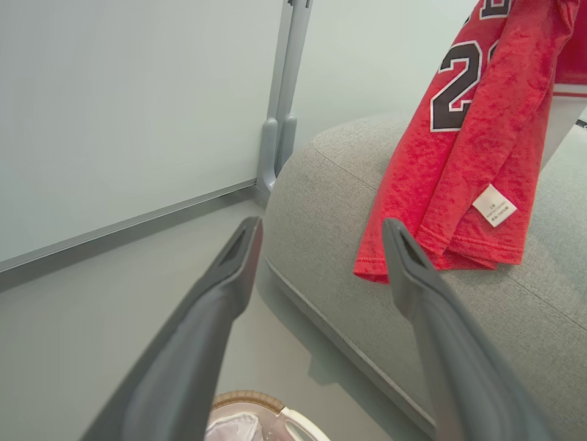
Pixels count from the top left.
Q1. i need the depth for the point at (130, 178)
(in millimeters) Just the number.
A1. 540

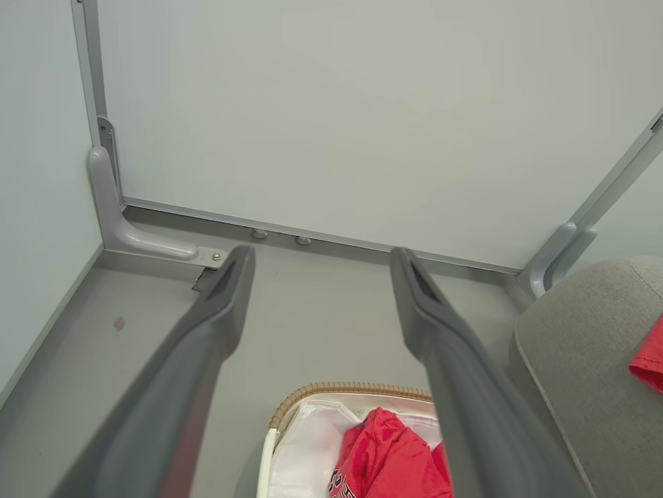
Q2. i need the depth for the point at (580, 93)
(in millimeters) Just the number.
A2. 582

